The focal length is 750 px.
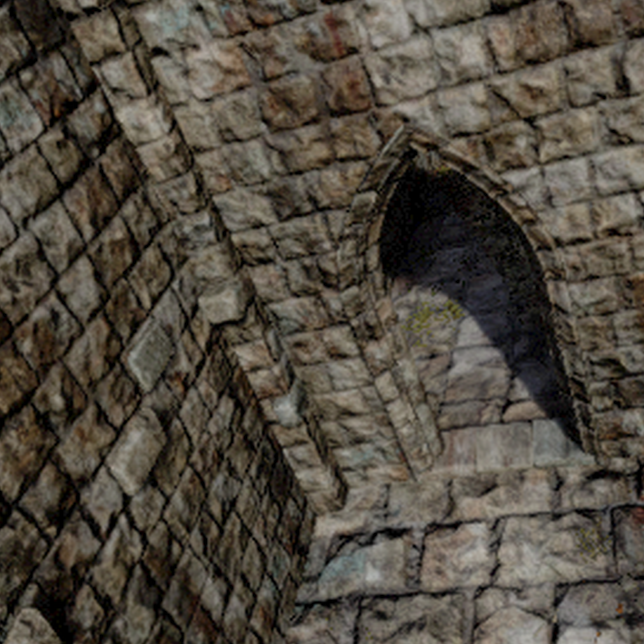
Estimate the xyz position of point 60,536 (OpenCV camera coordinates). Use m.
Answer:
(-1.75, 1.46, 5.44)

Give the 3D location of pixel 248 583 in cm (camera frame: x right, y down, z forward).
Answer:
(-66, 252, 746)

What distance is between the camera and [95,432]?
5.87 metres

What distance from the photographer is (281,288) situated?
24.8 feet

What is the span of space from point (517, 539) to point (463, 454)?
131cm

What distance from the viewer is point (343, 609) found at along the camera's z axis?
7.86 m

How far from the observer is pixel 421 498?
8.58 m

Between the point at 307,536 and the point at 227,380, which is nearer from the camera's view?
the point at 227,380

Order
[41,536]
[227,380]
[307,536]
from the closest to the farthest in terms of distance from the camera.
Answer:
[41,536] < [227,380] < [307,536]

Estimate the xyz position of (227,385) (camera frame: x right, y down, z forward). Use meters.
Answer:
(-0.88, 0.62, 7.61)

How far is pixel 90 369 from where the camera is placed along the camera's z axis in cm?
590

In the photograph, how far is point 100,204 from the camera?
6.21m

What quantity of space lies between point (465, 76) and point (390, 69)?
1.98 feet

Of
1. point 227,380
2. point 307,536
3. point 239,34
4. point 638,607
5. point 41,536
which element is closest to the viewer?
point 41,536

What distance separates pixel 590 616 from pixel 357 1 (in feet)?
18.7

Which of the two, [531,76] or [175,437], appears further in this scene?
[175,437]

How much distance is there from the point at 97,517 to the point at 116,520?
0.21 m

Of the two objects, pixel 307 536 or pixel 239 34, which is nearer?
pixel 239 34

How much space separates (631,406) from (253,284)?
406 cm

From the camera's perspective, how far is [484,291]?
1166 centimetres

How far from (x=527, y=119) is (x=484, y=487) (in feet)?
14.0

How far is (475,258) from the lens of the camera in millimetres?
12606

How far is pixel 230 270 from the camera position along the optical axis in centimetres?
724
